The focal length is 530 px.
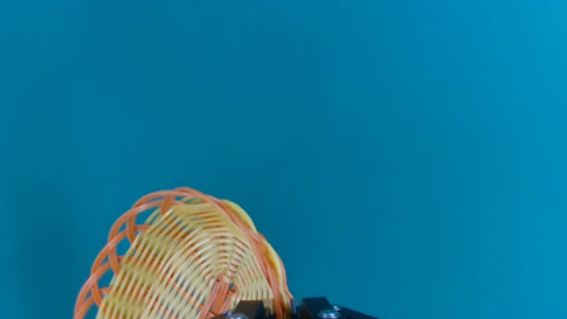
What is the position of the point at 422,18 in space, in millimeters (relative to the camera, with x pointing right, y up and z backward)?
(122, 123, -464)

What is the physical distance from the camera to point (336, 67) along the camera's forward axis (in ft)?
1.504

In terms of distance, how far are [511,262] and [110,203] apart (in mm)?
363

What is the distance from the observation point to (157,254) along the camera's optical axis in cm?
23.1

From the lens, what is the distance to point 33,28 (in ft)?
1.410

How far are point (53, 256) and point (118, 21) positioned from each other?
7.93 inches

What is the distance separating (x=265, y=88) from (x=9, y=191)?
0.226 metres

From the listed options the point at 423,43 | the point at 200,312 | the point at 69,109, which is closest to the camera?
the point at 200,312

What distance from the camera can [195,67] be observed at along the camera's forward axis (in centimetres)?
44.6

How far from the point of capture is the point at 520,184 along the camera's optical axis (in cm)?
48.3

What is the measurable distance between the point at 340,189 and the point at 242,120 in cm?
10.5

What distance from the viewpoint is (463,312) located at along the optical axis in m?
0.483

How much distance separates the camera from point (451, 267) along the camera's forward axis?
1.574 ft

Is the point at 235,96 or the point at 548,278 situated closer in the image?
the point at 235,96

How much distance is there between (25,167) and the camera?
0.435m

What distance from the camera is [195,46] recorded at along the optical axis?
0.445 meters

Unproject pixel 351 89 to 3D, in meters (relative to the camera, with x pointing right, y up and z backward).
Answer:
(0.059, 0.061, -0.461)

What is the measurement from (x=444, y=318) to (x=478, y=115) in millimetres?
188

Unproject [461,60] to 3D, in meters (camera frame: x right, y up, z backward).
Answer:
(0.158, 0.088, -0.470)

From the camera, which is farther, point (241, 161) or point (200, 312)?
point (241, 161)

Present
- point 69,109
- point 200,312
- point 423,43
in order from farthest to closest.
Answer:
1. point 423,43
2. point 69,109
3. point 200,312

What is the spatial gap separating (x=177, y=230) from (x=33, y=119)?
262mm

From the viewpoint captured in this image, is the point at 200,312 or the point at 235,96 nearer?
the point at 200,312
